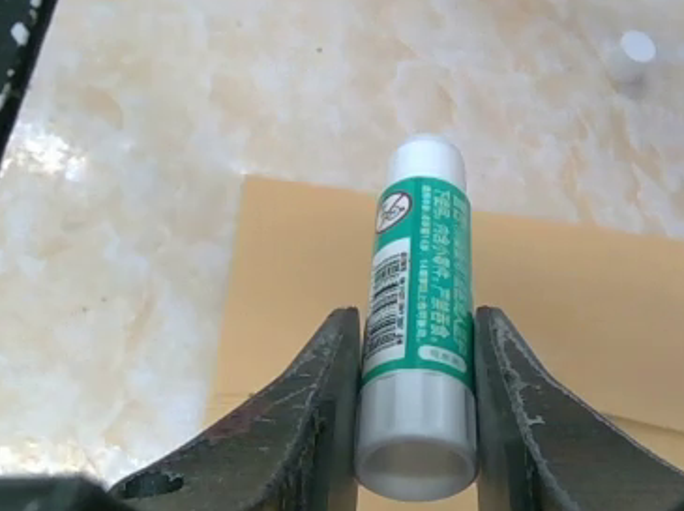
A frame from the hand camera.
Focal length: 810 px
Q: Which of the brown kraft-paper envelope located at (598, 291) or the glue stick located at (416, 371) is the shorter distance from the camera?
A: the glue stick
